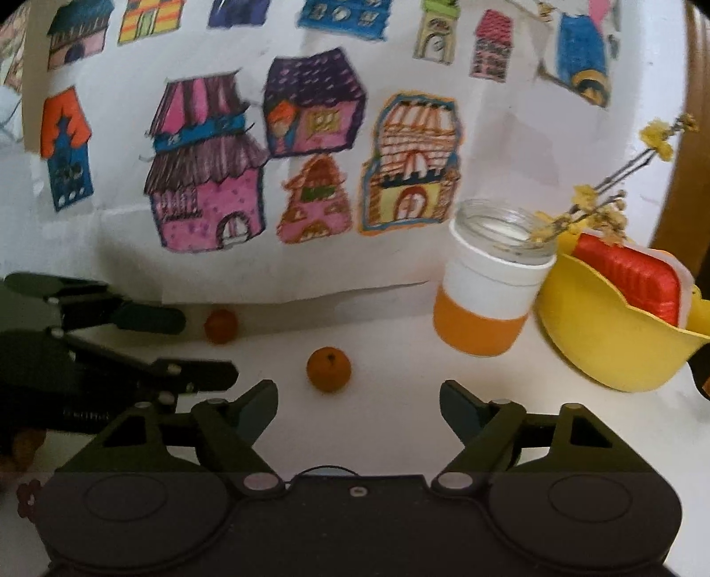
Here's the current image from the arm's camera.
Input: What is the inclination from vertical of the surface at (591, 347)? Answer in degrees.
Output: 20
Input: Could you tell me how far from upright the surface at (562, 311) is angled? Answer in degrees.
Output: 19
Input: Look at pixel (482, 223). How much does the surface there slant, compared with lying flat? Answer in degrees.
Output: 16
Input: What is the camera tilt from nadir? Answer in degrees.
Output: 56
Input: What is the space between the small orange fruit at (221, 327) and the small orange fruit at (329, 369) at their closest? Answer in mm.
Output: 62
